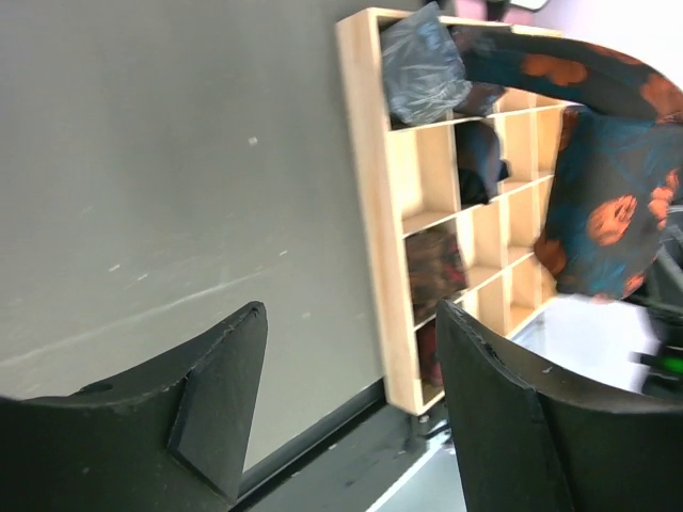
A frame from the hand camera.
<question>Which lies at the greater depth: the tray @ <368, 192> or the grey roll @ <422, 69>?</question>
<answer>tray</answer>
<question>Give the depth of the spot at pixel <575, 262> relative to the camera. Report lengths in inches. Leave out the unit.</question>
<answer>7.7</answer>
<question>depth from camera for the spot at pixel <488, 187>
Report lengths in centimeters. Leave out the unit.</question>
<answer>50.0</answer>
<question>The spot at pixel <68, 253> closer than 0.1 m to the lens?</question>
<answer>No.</answer>
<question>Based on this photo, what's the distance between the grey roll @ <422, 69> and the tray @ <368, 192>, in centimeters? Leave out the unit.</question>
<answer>13.4</answer>
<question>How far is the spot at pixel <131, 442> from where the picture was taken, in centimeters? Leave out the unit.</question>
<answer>6.0</answer>
